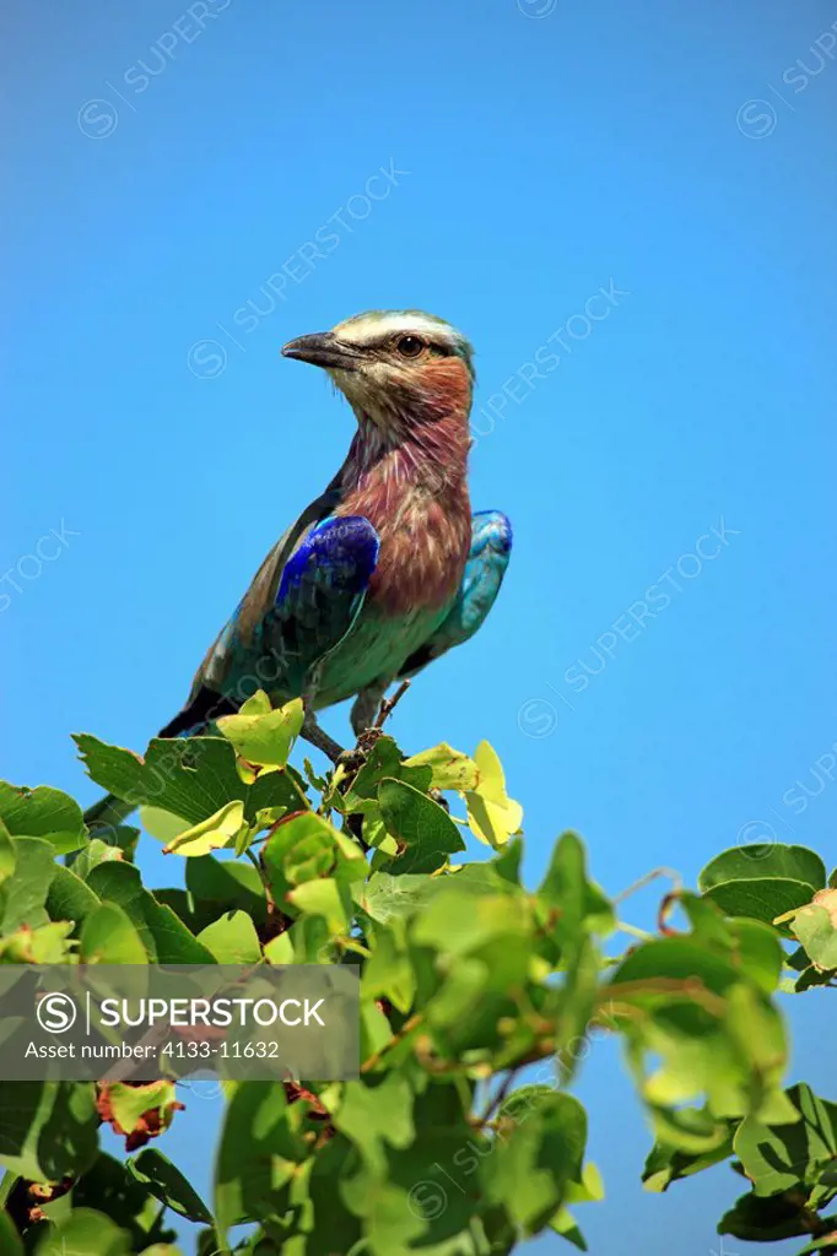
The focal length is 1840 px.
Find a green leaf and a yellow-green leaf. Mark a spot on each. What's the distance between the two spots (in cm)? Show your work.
Green leaf: pixel (187, 777), depth ≈ 63.8 cm
Yellow-green leaf: pixel (491, 801), depth ≈ 67.3 cm
Offset across the image ≈ 10.8 cm
Depth offset = 67.3 - 63.8 = 3.5 cm
Distance = √(offset across the image² + depth offset²) = √(10.8² + 3.5²) = 11.4 cm
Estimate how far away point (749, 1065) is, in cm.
51.5
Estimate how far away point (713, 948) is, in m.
0.525
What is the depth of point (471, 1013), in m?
0.522
